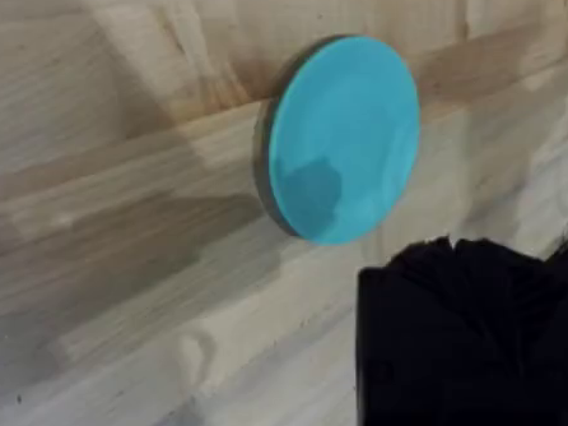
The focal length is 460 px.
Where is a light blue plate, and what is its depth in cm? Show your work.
Location: (343, 147)
Edges: (309, 238), (378, 41)
Apparent span = sqrt((378 - 309)^2 + (238 - 41)^2) = 209 px
Real span ≈ 11.3 cm
Distance = focal length * real span / apparent span = 460 * 11.3 / 209 = 24.9 cm
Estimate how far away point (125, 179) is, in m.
0.183
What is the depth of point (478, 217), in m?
0.408
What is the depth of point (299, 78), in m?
0.220
